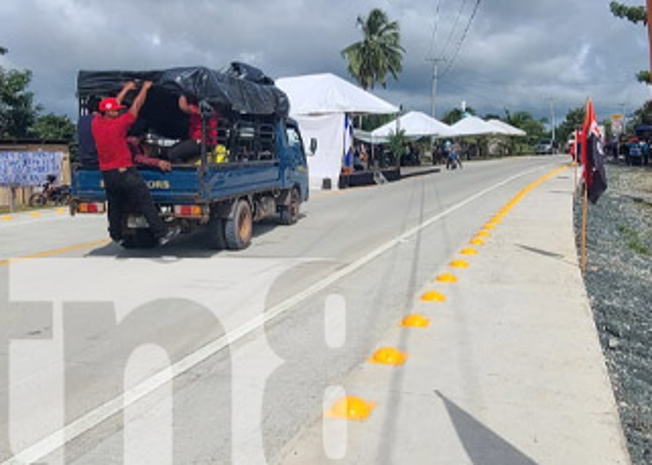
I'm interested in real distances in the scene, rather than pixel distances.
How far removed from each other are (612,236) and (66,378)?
33.8ft

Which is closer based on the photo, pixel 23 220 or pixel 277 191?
pixel 277 191

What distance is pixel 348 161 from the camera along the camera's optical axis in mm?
28674

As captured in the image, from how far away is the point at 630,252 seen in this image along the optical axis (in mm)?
10643

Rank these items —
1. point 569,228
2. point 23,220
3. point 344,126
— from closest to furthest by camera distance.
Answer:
1. point 569,228
2. point 23,220
3. point 344,126

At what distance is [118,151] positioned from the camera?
8838mm

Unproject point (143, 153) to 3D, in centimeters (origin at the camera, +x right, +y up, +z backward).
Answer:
(-285, 126, -1018)

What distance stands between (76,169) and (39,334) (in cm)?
523

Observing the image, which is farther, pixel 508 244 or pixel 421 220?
pixel 421 220

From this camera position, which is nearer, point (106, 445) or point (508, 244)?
point (106, 445)

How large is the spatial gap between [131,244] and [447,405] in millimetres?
7523

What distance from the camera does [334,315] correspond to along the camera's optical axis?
6668mm

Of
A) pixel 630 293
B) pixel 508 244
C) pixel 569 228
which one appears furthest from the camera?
pixel 569 228

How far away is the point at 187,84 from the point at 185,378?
5771 mm

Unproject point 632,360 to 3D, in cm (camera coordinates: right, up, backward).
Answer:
(246, -100, -547)

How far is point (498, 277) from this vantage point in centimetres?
822

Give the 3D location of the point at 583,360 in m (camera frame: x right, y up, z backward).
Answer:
(1.96, -0.95, -5.18)

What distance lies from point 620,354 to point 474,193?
16.9m

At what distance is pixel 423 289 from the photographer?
7709 millimetres

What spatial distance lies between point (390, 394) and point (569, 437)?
1148 millimetres

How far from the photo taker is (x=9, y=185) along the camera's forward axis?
2017cm

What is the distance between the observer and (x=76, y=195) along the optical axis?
1048 centimetres

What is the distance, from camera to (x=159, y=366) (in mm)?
5150
